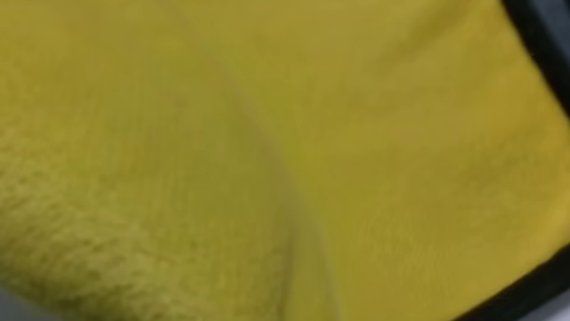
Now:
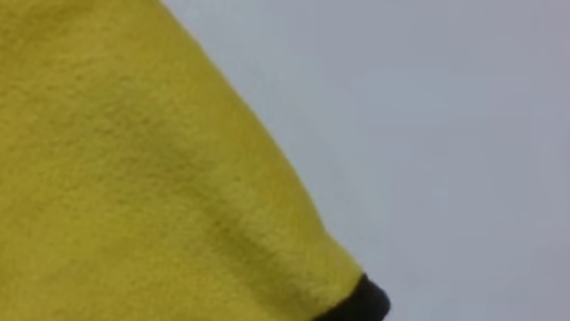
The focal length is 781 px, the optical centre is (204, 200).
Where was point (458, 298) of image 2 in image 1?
out of view
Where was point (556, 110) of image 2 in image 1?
out of view
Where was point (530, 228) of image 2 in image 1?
out of view
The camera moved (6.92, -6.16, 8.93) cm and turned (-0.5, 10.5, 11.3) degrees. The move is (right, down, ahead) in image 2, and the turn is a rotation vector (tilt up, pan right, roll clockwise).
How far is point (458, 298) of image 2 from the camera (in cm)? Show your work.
In image 1: out of view, so can't triangulate
Estimated depth ≈ 19.8 cm
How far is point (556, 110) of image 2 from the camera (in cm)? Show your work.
In image 1: out of view, so can't triangulate
Estimated depth ≈ 22.3 cm
